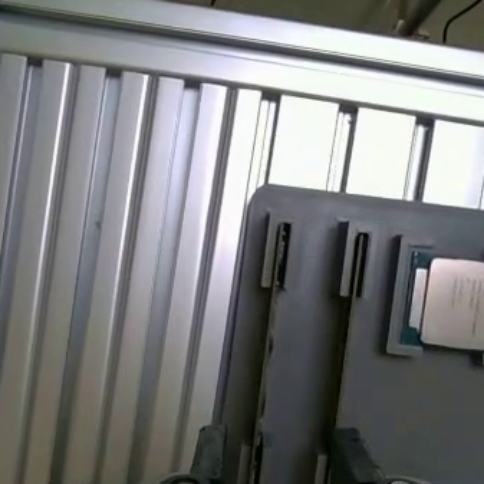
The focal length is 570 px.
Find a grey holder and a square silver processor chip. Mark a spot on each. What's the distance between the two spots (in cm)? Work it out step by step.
Grey holder: at (451, 434), depth ≈ 28.4 cm
Square silver processor chip: at (467, 302), depth ≈ 26.8 cm
Offset across the image ≈ 6.7 cm
Depth offset = 28.4 - 26.8 = 1.6 cm
Total distance = sqrt(offset across the image^2 + depth offset^2) = sqrt(6.7^2 + 1.6^2) = 6.9 cm
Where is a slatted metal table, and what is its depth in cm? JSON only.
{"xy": [62, 359], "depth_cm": 28.8}
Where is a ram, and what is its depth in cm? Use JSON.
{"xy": [339, 359], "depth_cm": 28.1}
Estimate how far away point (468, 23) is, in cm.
112.5
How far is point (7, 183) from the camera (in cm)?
28.5
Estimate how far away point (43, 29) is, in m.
0.282
